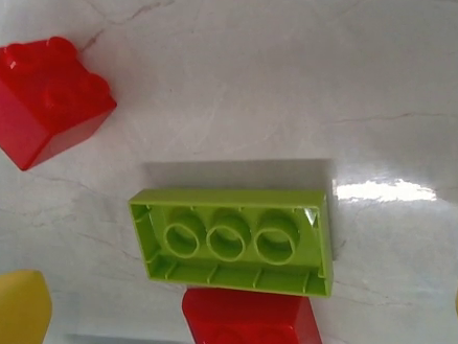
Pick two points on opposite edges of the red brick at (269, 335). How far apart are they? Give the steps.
Real size ≈ 4.3 cm
Edges: (192, 335), (319, 335)
Size in pixels = 319 − 192 = 127 px
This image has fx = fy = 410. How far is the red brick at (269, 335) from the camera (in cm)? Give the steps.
Distance from the camera = focal length × real size / size in pixels = 410 × 4.3 / 127 = 13.9 cm
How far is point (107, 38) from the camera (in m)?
0.133
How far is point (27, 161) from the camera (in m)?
0.119
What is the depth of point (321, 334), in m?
0.145
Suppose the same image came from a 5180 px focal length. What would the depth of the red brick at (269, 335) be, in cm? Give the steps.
Distance from the camera = focal length × real size / size in pixels = 5180 × 4.3 / 127 = 175.4 cm
